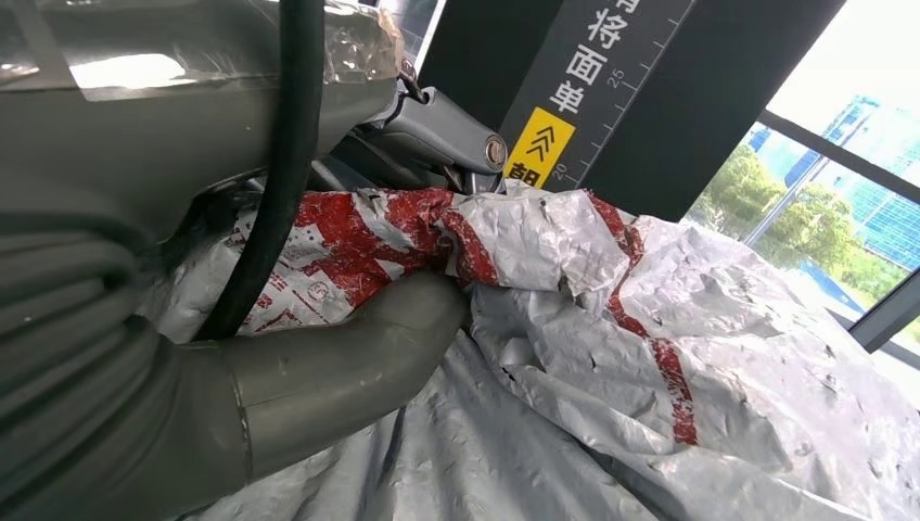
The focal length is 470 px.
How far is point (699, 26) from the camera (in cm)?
18.9
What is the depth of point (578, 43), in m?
0.20
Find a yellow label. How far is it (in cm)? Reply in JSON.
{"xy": [547, 132], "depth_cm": 22.3}
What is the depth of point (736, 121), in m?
0.20
